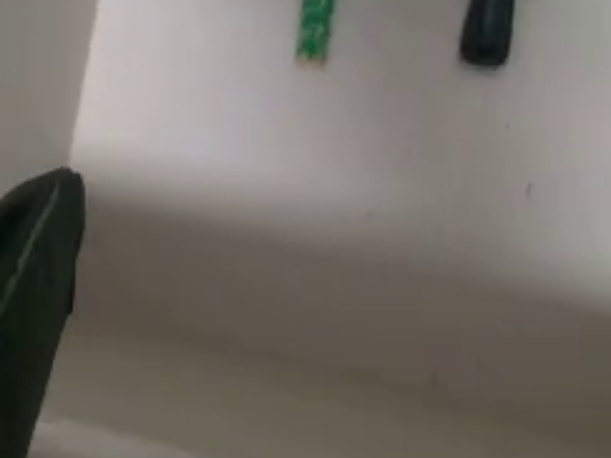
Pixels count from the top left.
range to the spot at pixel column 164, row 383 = 32.3 cm
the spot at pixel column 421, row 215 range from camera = 36.6 cm
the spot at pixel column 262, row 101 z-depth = 37.5 cm
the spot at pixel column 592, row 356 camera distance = 35.8 cm
